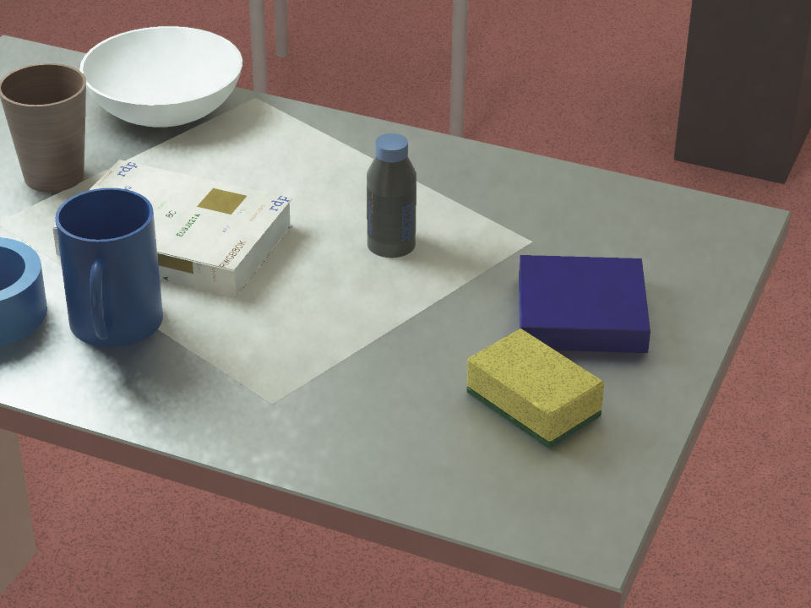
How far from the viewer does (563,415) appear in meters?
1.436

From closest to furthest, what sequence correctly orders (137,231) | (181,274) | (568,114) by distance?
(137,231) < (181,274) < (568,114)

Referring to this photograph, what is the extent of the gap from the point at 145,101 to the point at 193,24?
6.705ft

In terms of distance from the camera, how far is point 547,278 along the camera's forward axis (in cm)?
159.5

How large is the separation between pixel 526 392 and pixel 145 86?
2.215 ft

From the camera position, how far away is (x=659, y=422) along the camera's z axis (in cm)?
147.3

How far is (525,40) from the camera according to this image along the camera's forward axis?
3833 mm

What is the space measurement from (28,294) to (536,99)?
2.211 metres

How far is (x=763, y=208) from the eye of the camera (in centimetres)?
173.6

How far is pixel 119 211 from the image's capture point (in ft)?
5.118

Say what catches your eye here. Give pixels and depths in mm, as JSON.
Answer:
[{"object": "bowl", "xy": [161, 74], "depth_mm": 1920}, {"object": "cup", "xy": [47, 126], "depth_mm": 1694}]

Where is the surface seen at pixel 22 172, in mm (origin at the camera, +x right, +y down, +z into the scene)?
(-382, -131, 1755)

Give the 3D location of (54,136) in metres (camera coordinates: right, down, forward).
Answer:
(-0.340, -0.162, 1.704)

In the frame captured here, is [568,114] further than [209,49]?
Yes

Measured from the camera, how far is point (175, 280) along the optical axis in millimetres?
1624

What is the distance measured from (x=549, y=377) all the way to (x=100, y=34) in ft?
8.501

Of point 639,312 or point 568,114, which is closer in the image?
point 639,312

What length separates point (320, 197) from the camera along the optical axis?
1746mm
